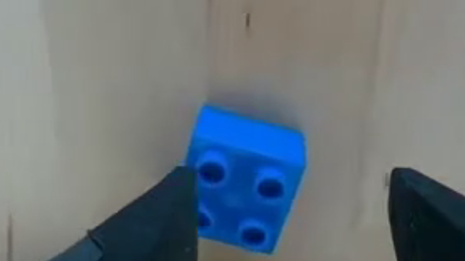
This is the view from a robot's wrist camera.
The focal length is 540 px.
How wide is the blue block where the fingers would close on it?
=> My estimate is 1.1 inches.
